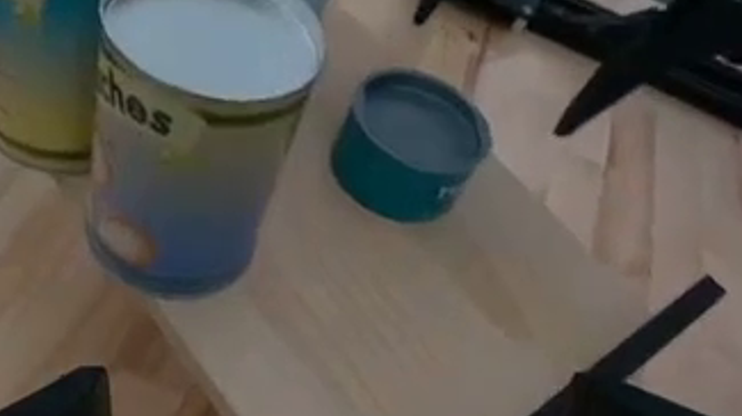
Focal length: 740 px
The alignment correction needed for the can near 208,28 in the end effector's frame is 34 millimetres to the left and 52 millimetres up.
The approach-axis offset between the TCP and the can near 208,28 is 137 millimetres.
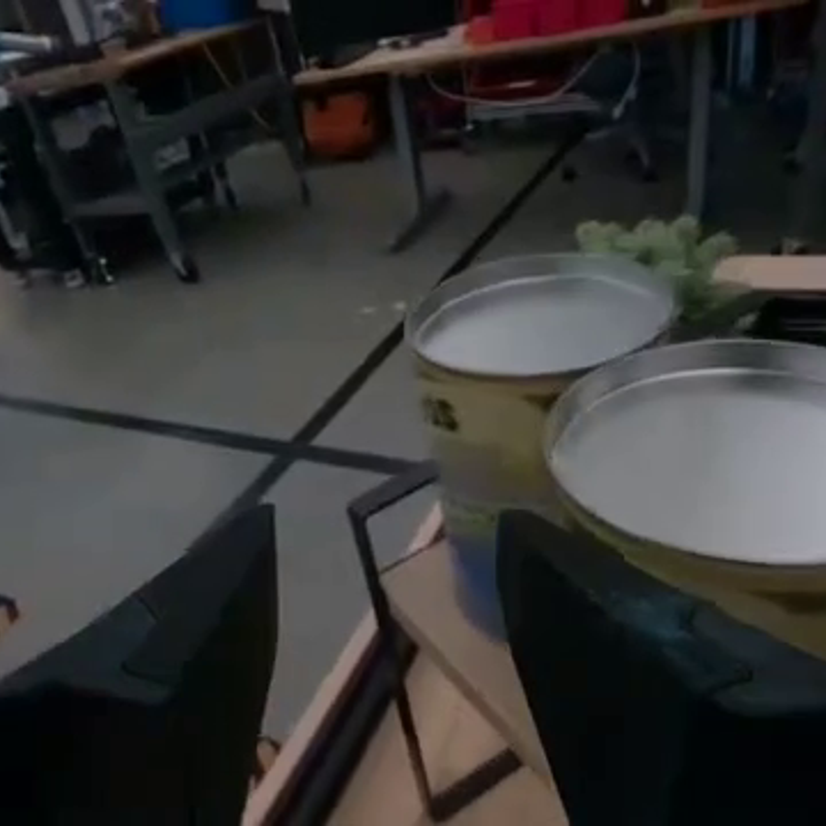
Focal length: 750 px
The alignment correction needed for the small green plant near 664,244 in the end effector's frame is 195 millimetres to the right and 1 millimetre up.
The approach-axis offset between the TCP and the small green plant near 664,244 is 380 millimetres.
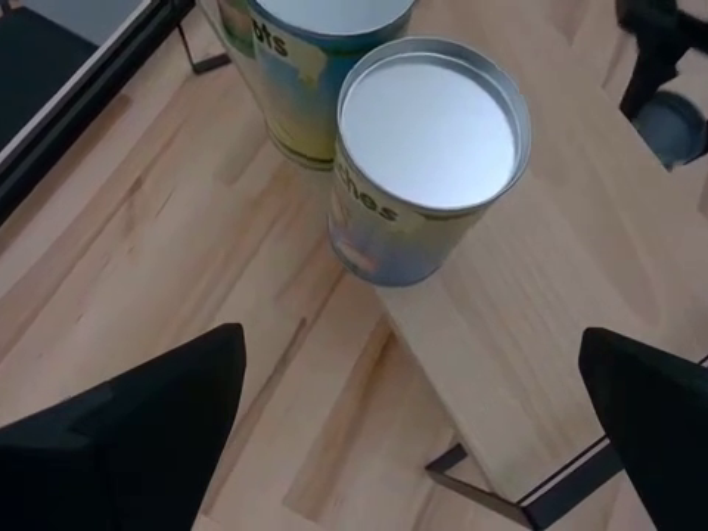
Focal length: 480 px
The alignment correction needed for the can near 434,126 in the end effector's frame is 8 millimetres to the right and 46 millimetres up.
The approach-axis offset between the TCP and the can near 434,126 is 74 millimetres.
